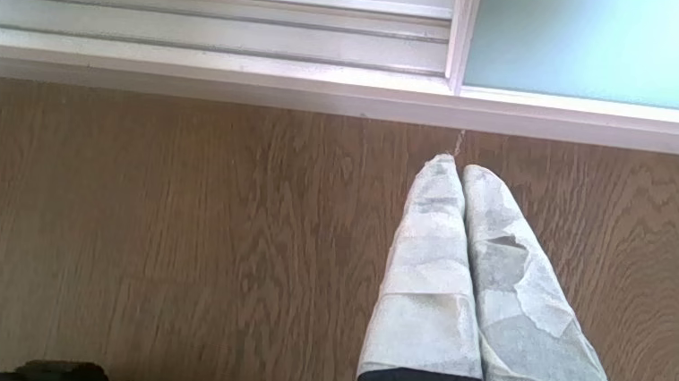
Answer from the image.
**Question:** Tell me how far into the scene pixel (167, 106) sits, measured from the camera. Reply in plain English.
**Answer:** Around 722 mm.

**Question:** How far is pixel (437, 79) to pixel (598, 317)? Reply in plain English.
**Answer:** ~318 mm

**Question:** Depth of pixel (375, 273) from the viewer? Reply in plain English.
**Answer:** About 649 mm from the camera.

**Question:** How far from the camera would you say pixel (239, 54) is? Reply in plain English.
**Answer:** Looks like 653 mm.

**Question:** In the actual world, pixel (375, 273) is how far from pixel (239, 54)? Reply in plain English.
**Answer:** approx 285 mm

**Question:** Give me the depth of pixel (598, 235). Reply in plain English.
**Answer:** 626 mm, roughly.

